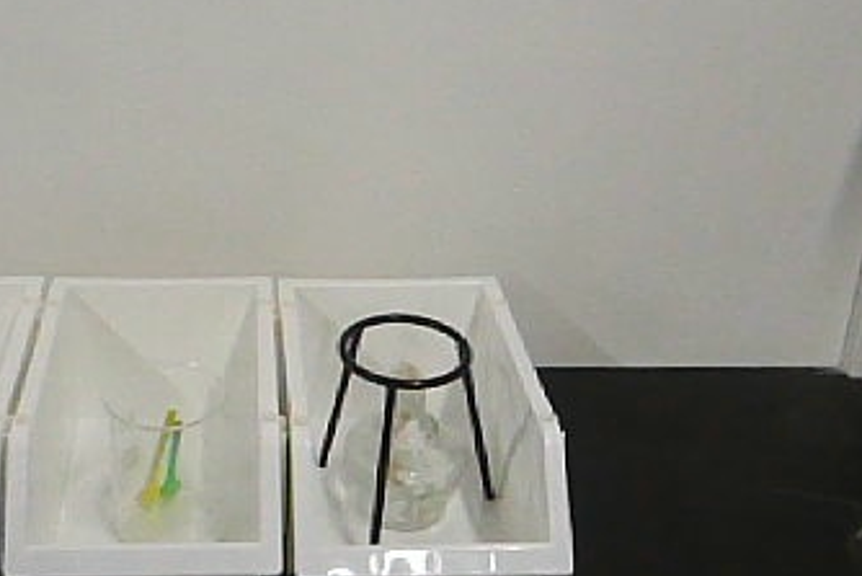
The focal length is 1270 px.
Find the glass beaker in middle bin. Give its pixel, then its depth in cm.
(140, 411), 90.6 cm
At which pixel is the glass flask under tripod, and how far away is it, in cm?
(401, 471), 81.0 cm
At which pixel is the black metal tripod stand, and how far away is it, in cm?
(349, 342), 88.9 cm
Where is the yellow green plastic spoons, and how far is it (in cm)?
(163, 481), 82.1 cm
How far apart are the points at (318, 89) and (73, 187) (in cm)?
19.2
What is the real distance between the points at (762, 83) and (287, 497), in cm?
46.5
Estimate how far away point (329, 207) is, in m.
0.935
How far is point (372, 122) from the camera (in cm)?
90.6
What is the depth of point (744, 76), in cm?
90.3
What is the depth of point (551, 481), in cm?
72.1
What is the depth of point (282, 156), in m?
0.917
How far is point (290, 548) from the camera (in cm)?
70.6
